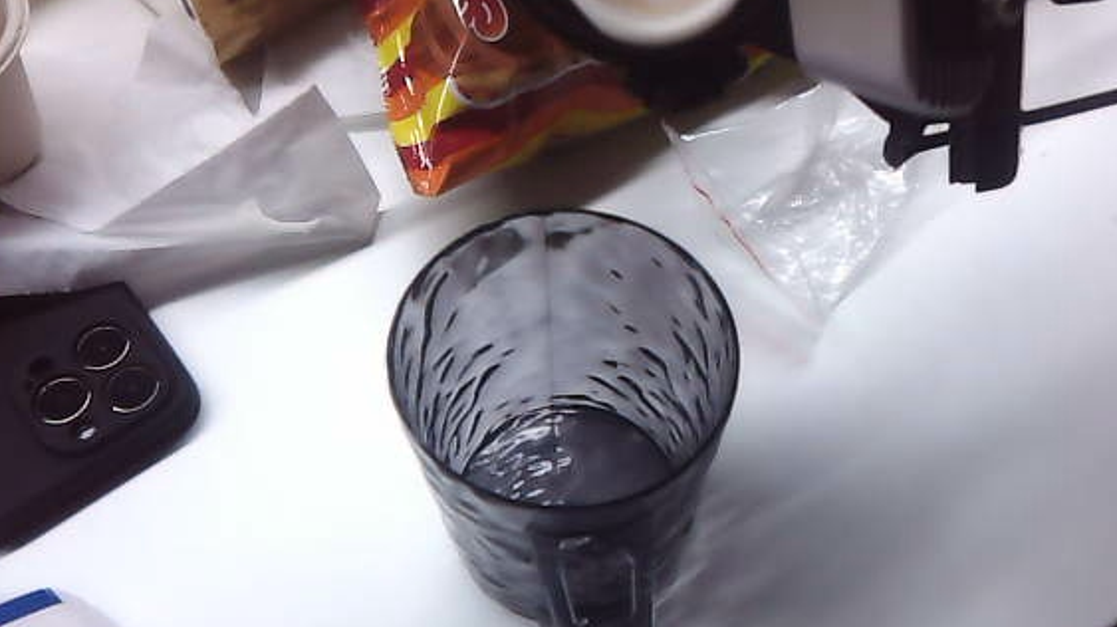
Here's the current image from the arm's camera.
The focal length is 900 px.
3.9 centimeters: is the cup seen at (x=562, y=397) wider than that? Yes
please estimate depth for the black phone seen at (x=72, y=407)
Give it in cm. 27.5 centimeters
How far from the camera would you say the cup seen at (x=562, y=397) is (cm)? 28.0 centimeters
